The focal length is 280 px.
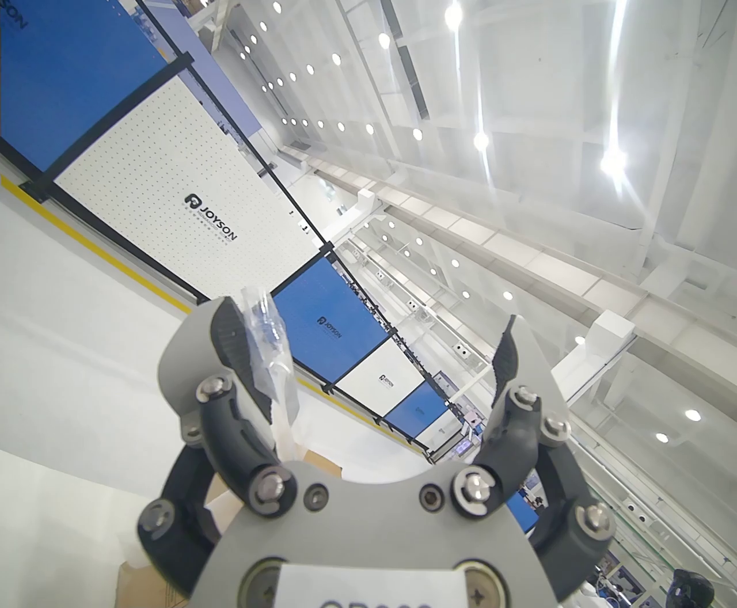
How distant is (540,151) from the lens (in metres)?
7.590

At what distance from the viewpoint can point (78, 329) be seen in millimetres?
1150

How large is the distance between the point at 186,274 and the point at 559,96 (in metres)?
8.688

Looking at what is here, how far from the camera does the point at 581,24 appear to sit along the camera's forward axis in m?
4.920

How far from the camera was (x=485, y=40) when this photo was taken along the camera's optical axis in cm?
662.6

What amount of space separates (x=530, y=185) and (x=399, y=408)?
8.178 m

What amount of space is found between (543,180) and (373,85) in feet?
24.235

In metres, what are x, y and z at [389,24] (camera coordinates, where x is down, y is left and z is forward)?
(-8.764, -0.367, 8.116)

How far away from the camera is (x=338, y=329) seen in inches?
115.29

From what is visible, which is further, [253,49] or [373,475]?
[253,49]

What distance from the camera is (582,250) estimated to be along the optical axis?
839.7cm

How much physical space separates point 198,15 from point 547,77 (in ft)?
44.177

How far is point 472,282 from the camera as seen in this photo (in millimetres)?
11915

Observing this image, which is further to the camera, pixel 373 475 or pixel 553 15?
pixel 553 15

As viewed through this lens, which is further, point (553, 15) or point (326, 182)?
point (326, 182)

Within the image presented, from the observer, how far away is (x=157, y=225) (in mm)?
1783

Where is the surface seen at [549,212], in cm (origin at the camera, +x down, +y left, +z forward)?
(-287.6, -541.0, 852.1)

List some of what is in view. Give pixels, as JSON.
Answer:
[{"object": "clear plastic bag", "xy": [268, 351]}]
